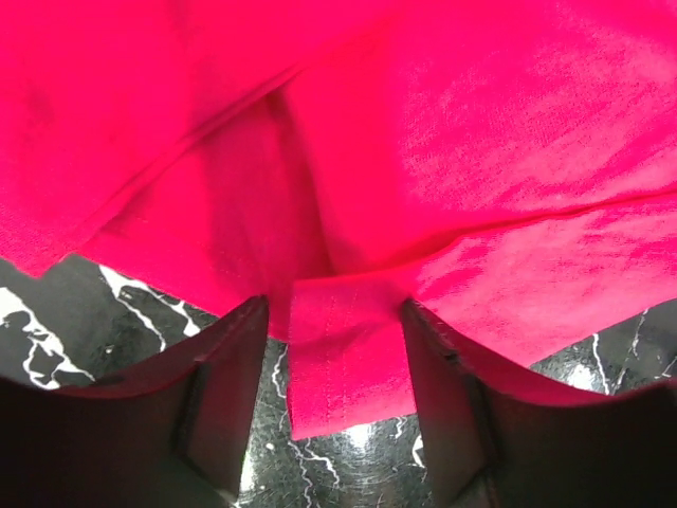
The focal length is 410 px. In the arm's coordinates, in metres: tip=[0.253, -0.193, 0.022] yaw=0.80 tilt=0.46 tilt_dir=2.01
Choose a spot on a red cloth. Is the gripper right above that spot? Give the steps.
Red cloth: pixel (340, 159)
Going straight down, the gripper lands at: (334, 311)
Error right in the image ≈ 0.002 m
Error up in the image ≈ 0.054 m
Image right, in the arm's axes = (cos(yaw), sin(yaw)) = (cos(0.80), sin(0.80)) = (0.697, 0.717)
Image up, in the arm's axes = (-sin(yaw), cos(yaw)) = (-0.717, 0.697)
Move = error right · image right + error up · image up = 0.002 · (0.697, 0.717) + 0.054 · (-0.717, 0.697) = (-0.037, 0.039) m
Target = tip + move = (0.253, -0.193) + (-0.037, 0.039) = (0.216, -0.154) m
Length of the move = √((-0.037)² + 0.039²) = 0.054 m
Lined up (within 0.02 m)? 0.054 ≥ 0.02, so no
